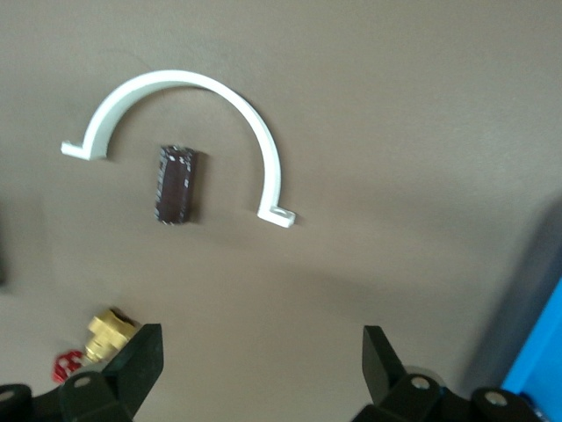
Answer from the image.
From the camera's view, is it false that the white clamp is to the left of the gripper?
no

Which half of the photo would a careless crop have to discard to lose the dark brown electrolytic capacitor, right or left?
left

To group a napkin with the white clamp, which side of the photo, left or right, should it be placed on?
left

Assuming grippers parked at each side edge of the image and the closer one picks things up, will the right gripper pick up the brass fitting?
no

